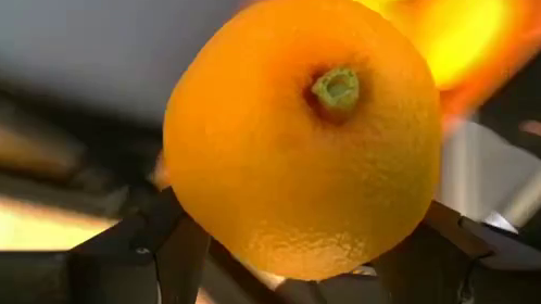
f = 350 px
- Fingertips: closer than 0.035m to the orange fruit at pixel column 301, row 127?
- no
